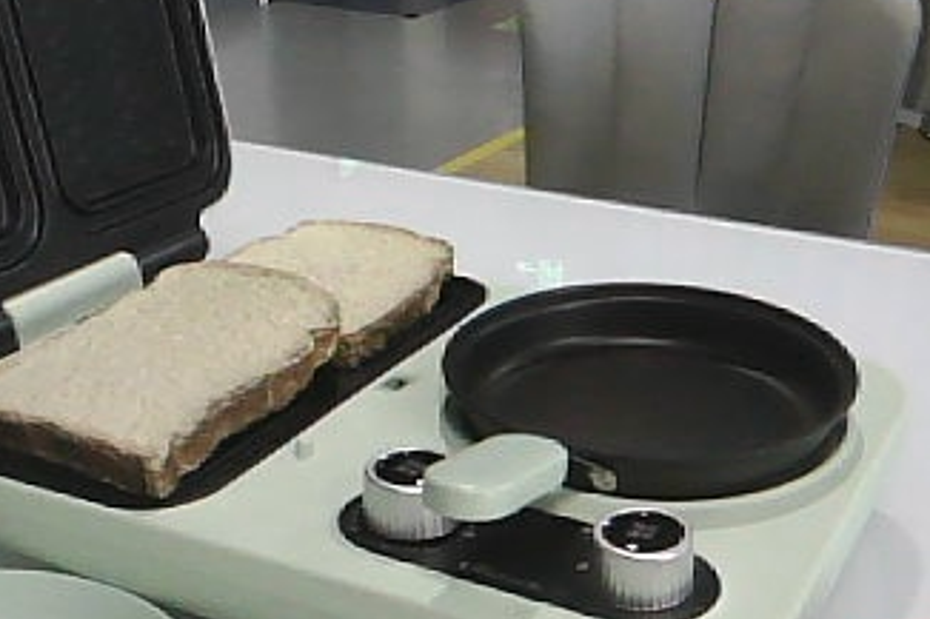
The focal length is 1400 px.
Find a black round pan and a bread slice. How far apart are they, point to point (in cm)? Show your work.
Black round pan: at (674, 389), depth ≈ 58.8 cm
Bread slice: at (135, 389), depth ≈ 52.2 cm
Offset in the image plane ≈ 20.5 cm
Depth offset = 58.8 - 52.2 = 6.6 cm
Distance = sqrt(offset in the image plane^2 + depth offset^2) = sqrt(20.5^2 + 6.6^2) = 21.5 cm
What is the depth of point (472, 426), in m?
0.534
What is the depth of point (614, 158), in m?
1.841
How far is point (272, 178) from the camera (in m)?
1.011
